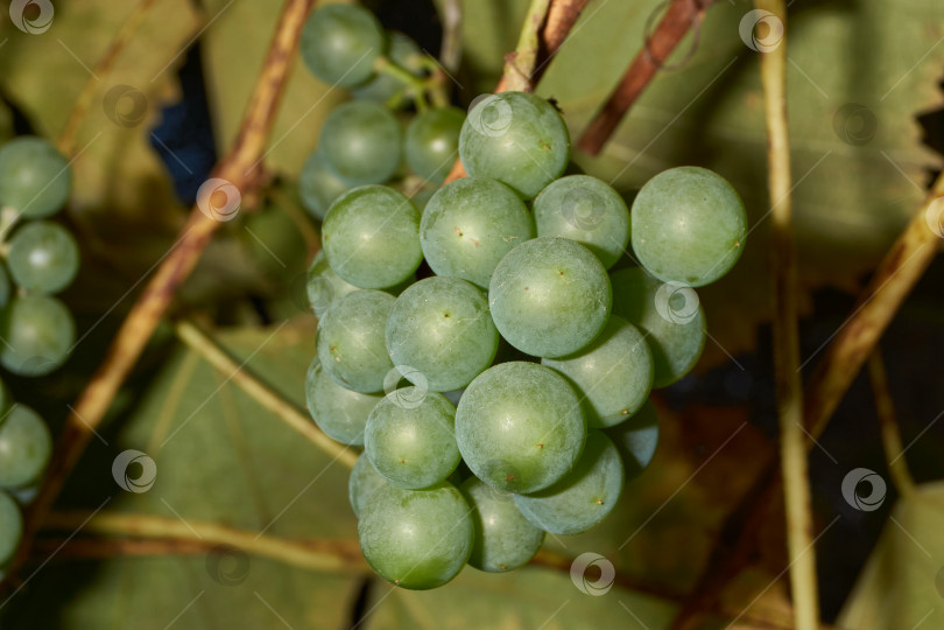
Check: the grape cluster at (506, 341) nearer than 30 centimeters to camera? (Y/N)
Y
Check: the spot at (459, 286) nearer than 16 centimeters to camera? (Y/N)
Y
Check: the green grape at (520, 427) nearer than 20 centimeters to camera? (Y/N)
Y
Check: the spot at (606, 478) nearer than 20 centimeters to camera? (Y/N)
Y
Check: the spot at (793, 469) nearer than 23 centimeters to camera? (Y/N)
Y
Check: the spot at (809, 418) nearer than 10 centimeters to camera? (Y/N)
N
